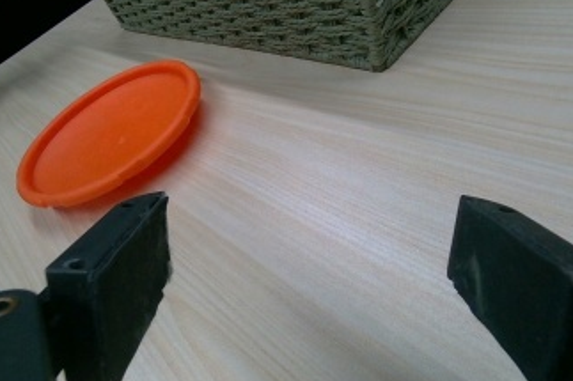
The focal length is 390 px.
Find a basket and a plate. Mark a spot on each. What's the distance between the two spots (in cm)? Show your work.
Basket: at (286, 13), depth ≈ 25.7 cm
Plate: at (114, 128), depth ≈ 29.7 cm
Offset across the image ≈ 14.9 cm
Depth offset = 29.7 - 25.7 = 4.0 cm
Straight-line distance = √(offset across the image² + depth offset²) = √(14.9² + 4.0²) = 15.4 cm
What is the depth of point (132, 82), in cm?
32.7
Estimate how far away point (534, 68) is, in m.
0.190
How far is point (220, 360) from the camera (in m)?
0.155
